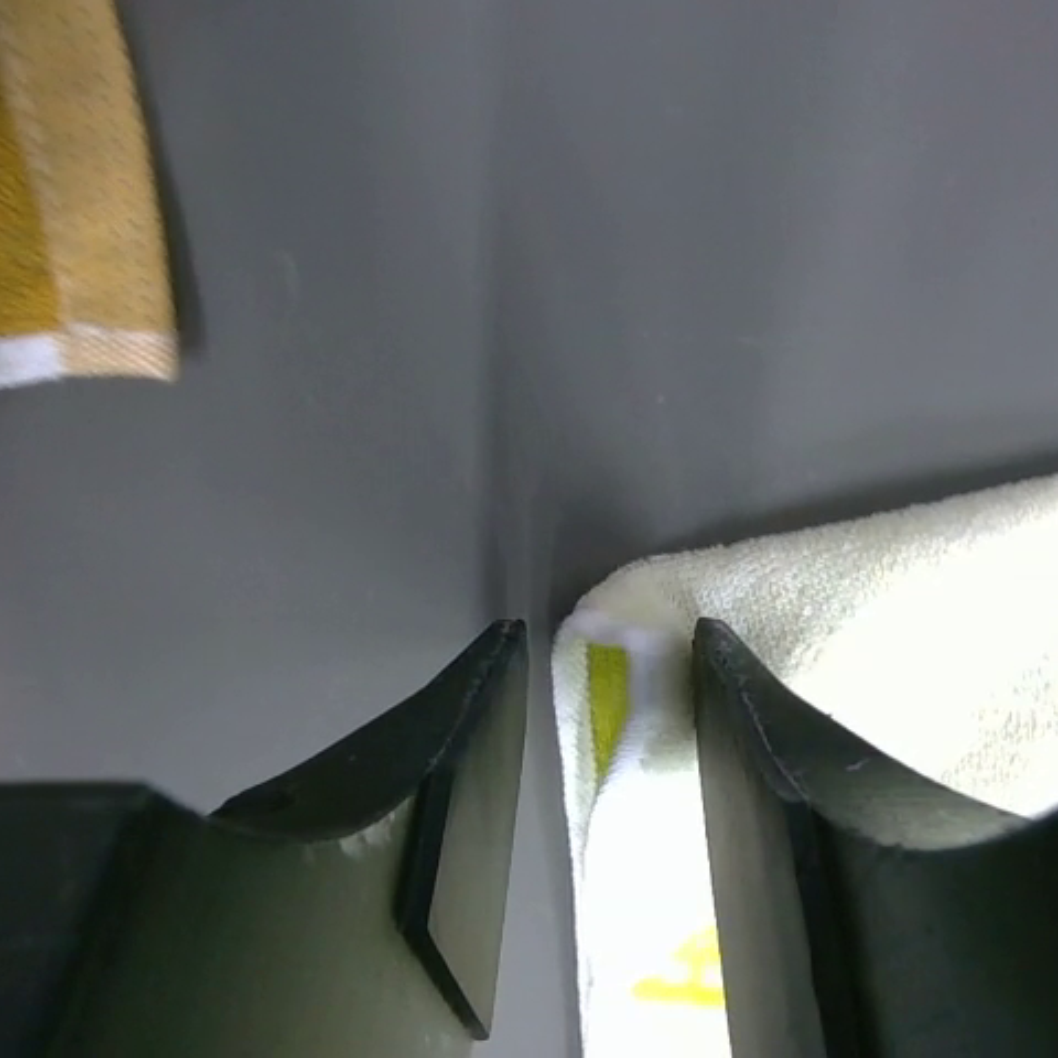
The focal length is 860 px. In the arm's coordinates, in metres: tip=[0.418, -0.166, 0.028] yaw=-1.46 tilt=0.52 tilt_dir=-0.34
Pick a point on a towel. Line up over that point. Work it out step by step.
Towel: at (25, 247)
Spot straight below the gripper: (607, 641)
Offset right in the image ≈ -0.077 m
Offset up in the image ≈ 0.067 m
Image right, in the arm's axes = (cos(yaw), sin(yaw)) = (cos(-1.46), sin(-1.46)) = (0.111, -0.994)
Image up, in the arm's axes = (-sin(yaw), cos(yaw)) = (0.994, 0.111)
Move = offset right × image right + offset up × image up = -0.077 × (0.111, -0.994) + 0.067 × (0.994, 0.111) = (0.058, 0.084) m
New position = tip + move = (0.418, -0.166) + (0.058, 0.084) = (0.476, -0.082) m
Distance to move = √(0.058² + 0.084²) = 0.102 m
Already lined up (within 0.02 m)? 0.102 ≥ 0.02, so no
